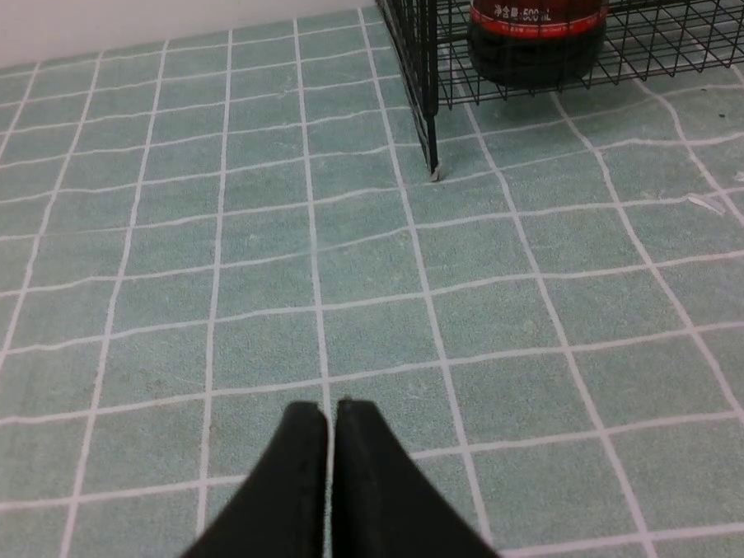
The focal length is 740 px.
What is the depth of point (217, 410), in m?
0.284
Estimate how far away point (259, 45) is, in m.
0.514
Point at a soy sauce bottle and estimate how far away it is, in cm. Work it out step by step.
Location: (539, 2)
Endpoints: (470, 26), (605, 26)
Span in pixels = 605 - 470 = 135 px
Real span ≈ 6.5 cm
Distance = focal length × real span / span in pixels = 740 × 6.5 / 135 = 35.6 cm
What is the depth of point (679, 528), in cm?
22.9
